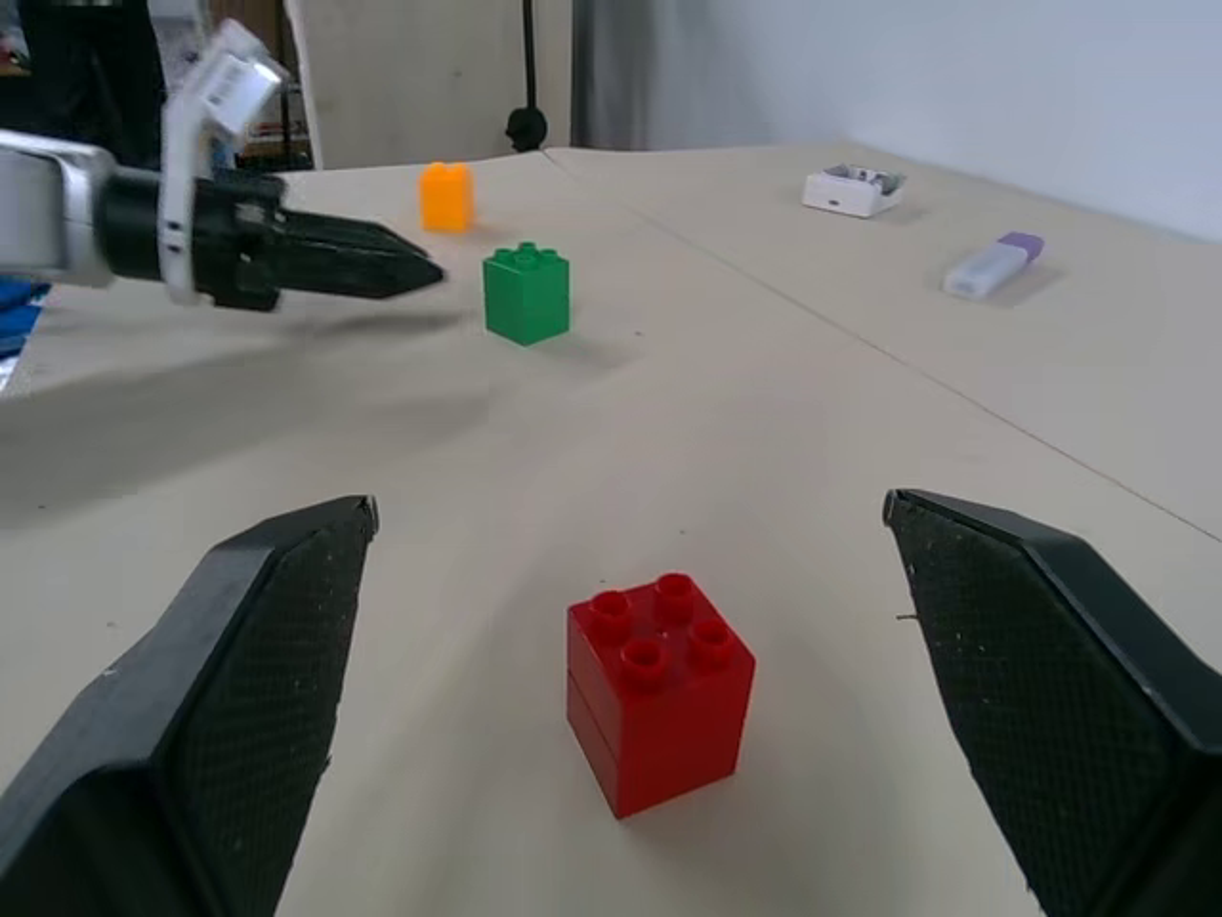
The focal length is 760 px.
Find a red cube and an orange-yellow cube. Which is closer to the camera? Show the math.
Red cube: pixel (659, 669), depth ~ 15.3 cm
Orange-yellow cube: pixel (447, 186), depth ~ 53.5 cm
Compare the depths: 15.3 < 53.5
Answer: red cube
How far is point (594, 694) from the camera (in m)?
0.167
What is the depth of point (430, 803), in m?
0.171
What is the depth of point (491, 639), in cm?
21.4
